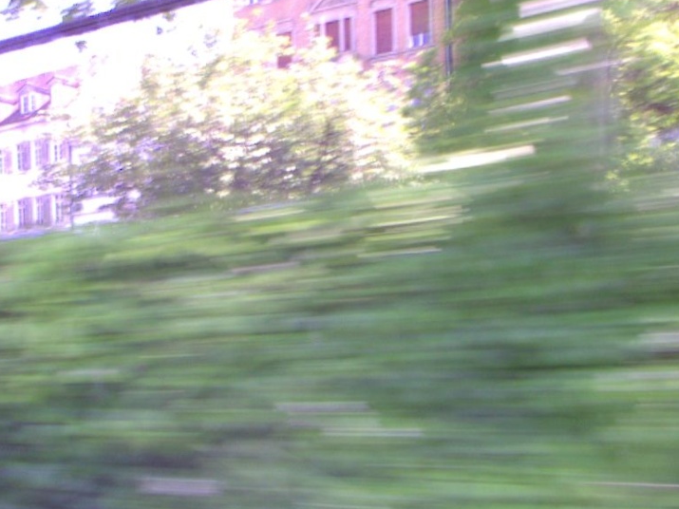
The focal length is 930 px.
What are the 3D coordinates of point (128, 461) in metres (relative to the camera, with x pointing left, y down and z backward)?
(0.59, 0.55, -2.51)

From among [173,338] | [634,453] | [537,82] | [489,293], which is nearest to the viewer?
[634,453]

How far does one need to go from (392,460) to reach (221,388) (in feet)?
1.86

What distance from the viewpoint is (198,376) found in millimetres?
2423

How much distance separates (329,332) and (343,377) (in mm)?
157

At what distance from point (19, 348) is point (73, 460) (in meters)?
0.40

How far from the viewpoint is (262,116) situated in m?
3.24

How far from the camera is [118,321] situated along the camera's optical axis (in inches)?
112

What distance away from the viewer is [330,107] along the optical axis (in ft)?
10.5

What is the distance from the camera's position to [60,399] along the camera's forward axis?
273cm

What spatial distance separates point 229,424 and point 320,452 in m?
0.24

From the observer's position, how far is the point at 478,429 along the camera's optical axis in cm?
223

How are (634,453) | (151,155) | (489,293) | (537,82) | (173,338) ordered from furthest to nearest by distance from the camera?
(151,155), (537,82), (173,338), (489,293), (634,453)

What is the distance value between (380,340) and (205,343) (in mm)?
563

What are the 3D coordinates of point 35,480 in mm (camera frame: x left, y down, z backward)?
(913, 649, -2669)

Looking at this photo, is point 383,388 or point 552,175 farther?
point 552,175

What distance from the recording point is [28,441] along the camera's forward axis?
2882mm

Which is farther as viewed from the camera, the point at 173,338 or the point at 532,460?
the point at 173,338

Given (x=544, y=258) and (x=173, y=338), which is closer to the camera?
(x=544, y=258)

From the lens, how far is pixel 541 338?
87.2 inches

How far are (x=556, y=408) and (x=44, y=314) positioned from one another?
159 centimetres

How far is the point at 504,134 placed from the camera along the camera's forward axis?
283 cm

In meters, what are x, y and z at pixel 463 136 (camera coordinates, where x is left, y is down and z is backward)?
(-0.36, -0.33, -2.90)
